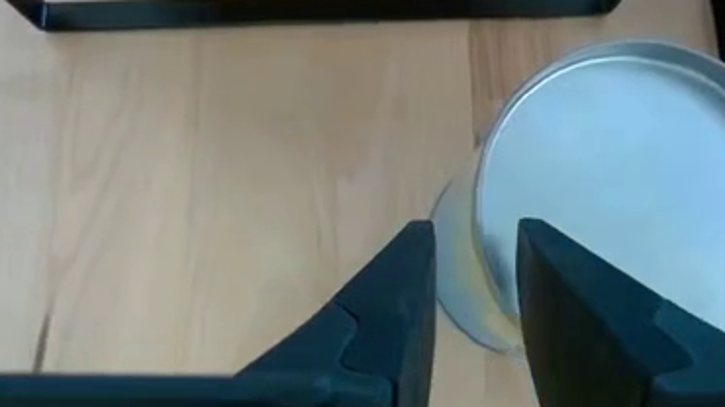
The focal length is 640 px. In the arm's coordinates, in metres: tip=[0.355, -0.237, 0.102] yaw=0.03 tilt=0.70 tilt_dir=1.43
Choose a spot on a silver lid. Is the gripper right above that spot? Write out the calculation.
Silver lid: at (641, 200)
Where the gripper would land: (465, 253)
Error right in the picture: about 0.036 m
Error up in the picture: about 0.012 m
Picture right, in the arm's axes = (cos(yaw), sin(yaw)) = (cos(0.03), sin(0.03)) = (1.000, 0.030)
Picture up, in the arm's axes = (-sin(yaw), cos(yaw)) = (-0.030, 1.000)
Move = error right * picture right + error up * picture up = 0.036 * (1.000, 0.030) + 0.012 * (-0.030, 1.000) = (0.036, 0.013) m
New position = tip + move = (0.355, -0.237) + (0.036, 0.013) = (0.391, -0.224) m
Distance to move = sqrt(0.036^2 + 0.013^2) = 0.038 m
Lined up (within 0.02 m)? 0.038 >= 0.02, so no
